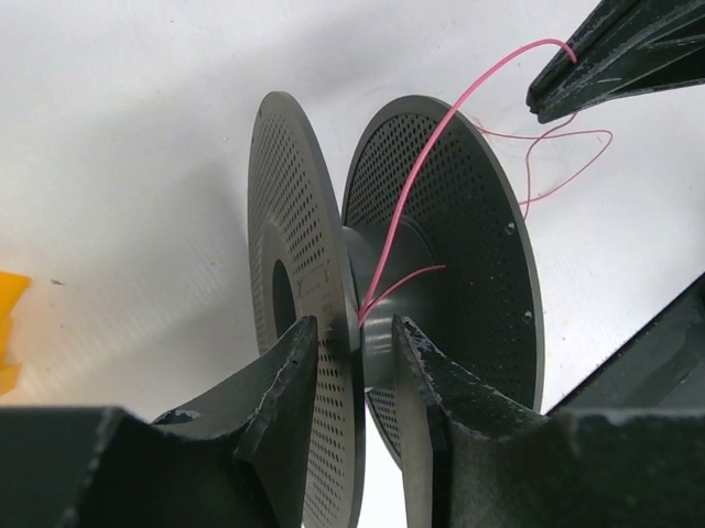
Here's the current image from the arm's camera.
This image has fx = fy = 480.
What's the range from the camera to the surface at (269, 405)? No need to be exact.
=> Around 0.08 m.
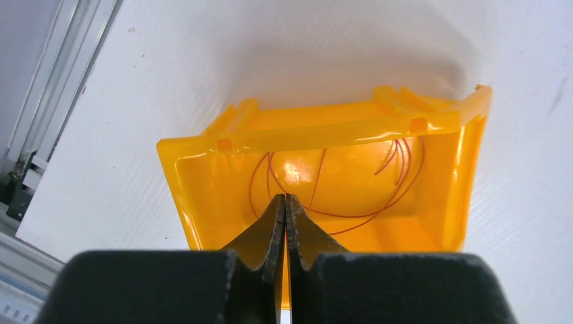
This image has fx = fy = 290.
What's the range from the camera to the surface at (123, 66)? No need to be exact.
=> Around 0.21 m.
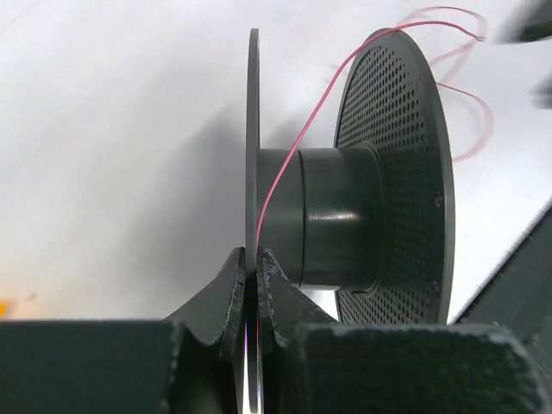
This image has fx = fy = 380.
What's the range from the camera to the surface at (170, 146)? No need to be exact.
=> Around 0.31 m.
